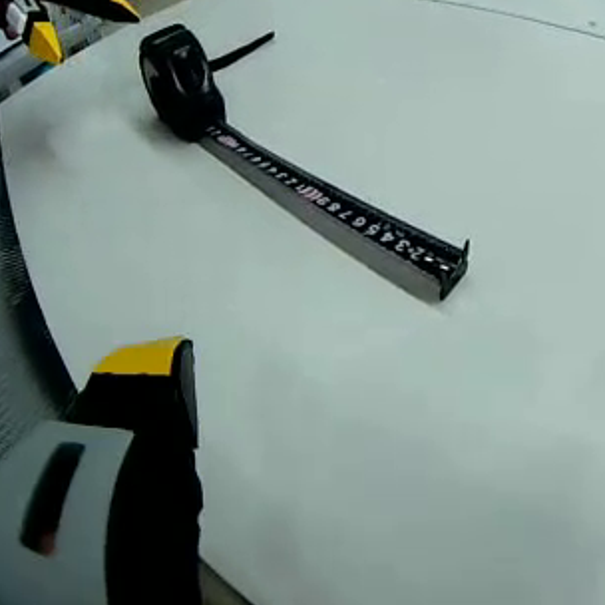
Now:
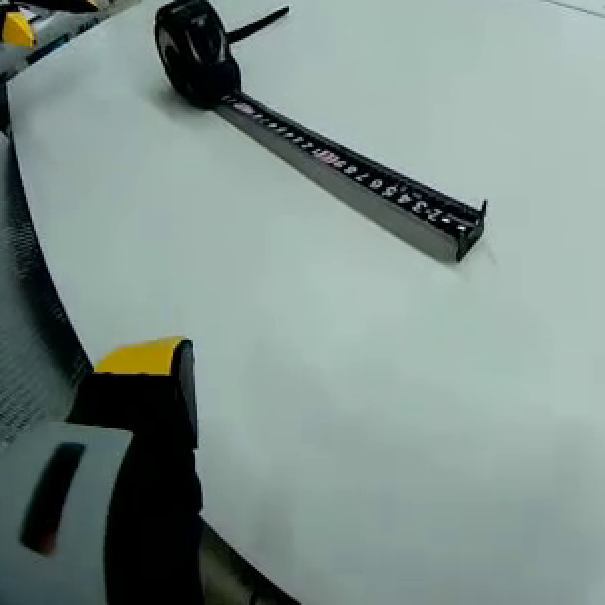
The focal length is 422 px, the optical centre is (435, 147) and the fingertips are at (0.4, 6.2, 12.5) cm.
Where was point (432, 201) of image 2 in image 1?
[415, 240]
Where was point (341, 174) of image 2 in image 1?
[324, 211]
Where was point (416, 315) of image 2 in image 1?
[405, 348]
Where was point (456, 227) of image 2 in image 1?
[439, 267]
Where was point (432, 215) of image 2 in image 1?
[415, 255]
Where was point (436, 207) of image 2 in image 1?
[419, 246]
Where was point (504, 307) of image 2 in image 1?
[489, 343]
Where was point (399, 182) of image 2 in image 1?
[382, 220]
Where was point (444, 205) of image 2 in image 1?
[427, 244]
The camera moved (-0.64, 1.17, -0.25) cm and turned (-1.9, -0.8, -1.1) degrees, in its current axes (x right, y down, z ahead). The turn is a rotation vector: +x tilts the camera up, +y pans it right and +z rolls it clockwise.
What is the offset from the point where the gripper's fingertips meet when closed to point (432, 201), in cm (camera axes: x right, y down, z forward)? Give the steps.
In image 1: (415, 240)
Lens distortion: small
Without the rotation = (415, 240) rotated by (1.9, 0.8, 1.1) degrees = (419, 225)
Shift in y = 225 - 201 = 24 px
Pixels from centre = 225 - 147 = 78 px
Depth = (focal length * move down - pixels from centre * move ahead) / shift = (422 * 1.17 - 78 * (-0.25)) / 24 = (493.74 - (-19.5)) / 24 = 513.24 / 24 = 21.4 cm
Right of the camera = (x - centre x) * depth / focal length = (432 - 435) * 21.4 / 422 = -0.2 cm
Down from the camera = (y - centre y) * depth / focal length = (201 - 147) * 21.4 / 422 = 2.7 cm
Offset = (right, down, depth) - fingertips = (-0.2, 2.7, 21.4) - (0.4, 6.2, 12.5) = (-0.6, -3.5, 8.9) cm
Between the fingers? no
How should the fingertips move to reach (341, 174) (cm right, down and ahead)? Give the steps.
In image 1: (324, 211)
Lens distortion: too large to triangulate
Depth by eye ≈ 23.5 cm
Right of the camera ≈ -5.4 cm
Down from the camera ≈ 1.5 cm
Offset = (right, down, depth) - fingertips = (-5.4, 1.5, 23.5) - (0.4, 6.2, 12.5) = (-5.8, -4.7, 11.0) cm
Between the fingers? no
